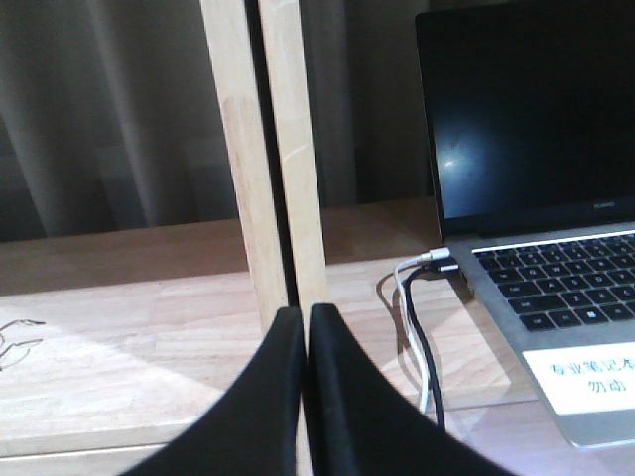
Q1. is it lined up with the pale upright post at (x=260, y=149) within 0.46 inches or not
A1. No

Q2. depth from camera for the pale upright post at (x=260, y=149)
Report lengths in inches.
A2. About 9.4 inches

